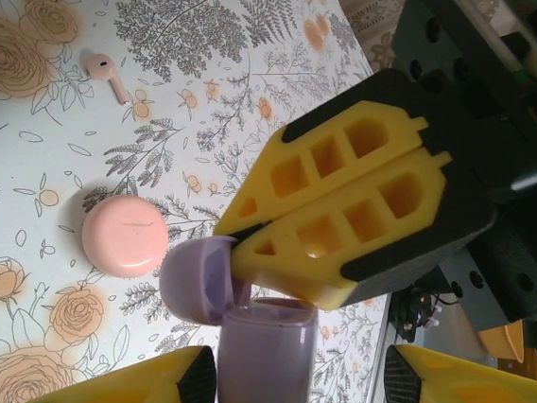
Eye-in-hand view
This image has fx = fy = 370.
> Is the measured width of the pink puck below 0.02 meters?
no
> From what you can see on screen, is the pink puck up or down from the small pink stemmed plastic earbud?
down
